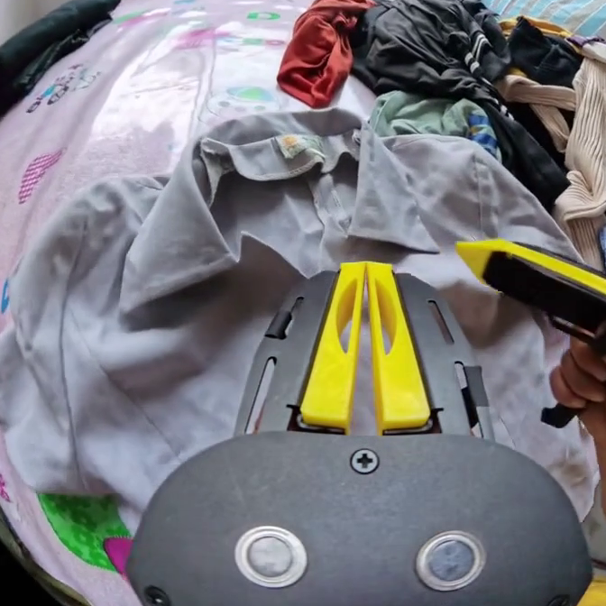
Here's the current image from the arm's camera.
the spot at (429, 242) z distance from camera - 23 centimeters.
the spot at (478, 317) depth estimate - 22 centimeters.
farther from lens, the spot at (312, 179) or the spot at (477, 387) - The spot at (312, 179).
